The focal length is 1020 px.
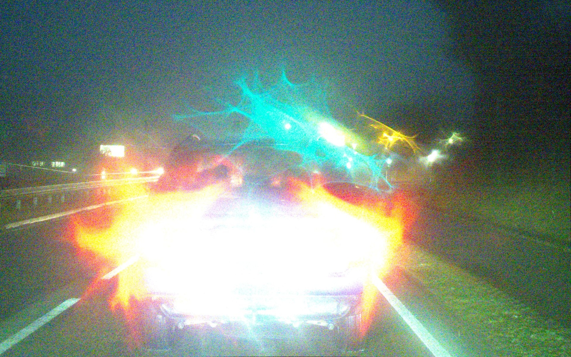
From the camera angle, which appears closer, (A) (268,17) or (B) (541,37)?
(A) (268,17)

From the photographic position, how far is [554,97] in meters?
32.4

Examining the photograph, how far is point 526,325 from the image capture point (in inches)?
355

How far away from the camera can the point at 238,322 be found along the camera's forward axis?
24.0ft

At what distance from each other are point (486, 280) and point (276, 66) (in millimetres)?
5950

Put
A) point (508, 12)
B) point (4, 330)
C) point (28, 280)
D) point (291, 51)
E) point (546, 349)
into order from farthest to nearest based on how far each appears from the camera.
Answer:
point (508, 12) > point (28, 280) > point (4, 330) > point (546, 349) > point (291, 51)

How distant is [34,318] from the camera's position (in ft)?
32.5

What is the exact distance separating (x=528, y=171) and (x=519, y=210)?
626cm

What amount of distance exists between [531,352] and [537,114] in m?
26.7

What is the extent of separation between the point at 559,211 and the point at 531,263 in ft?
37.1

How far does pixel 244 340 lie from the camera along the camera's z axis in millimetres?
7227

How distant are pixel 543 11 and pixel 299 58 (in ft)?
93.7

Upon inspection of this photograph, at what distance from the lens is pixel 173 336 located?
291 inches

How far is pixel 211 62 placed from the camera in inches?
288

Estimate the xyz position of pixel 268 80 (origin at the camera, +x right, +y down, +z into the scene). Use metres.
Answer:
(-0.10, -0.67, 7.26)

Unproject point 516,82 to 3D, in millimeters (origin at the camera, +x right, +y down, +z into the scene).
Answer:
(8113, -3212, 35534)

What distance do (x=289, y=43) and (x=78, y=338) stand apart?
133 inches

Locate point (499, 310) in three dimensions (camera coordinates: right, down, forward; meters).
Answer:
(2.12, 1.32, 10.00)

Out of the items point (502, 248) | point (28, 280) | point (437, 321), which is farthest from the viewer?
point (502, 248)

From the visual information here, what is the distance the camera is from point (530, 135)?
3371 centimetres

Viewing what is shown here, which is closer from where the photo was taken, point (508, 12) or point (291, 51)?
point (291, 51)

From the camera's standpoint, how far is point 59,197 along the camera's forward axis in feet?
103

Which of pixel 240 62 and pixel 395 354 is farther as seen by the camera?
pixel 395 354
